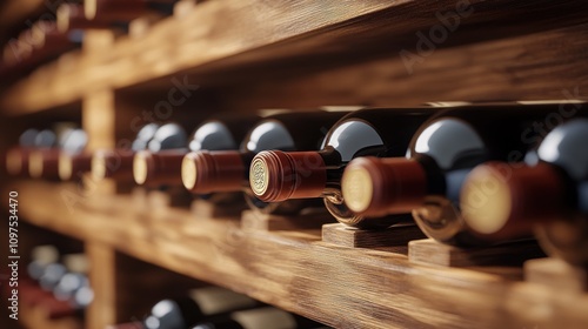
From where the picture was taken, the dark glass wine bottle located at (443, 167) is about 23 inches away.
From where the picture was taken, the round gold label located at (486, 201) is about 20 inches away.
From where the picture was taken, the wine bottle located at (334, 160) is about 27 inches away.
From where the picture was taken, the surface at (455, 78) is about 34 inches away.
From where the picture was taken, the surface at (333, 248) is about 27 inches away.
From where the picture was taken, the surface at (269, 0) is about 29 inches away.
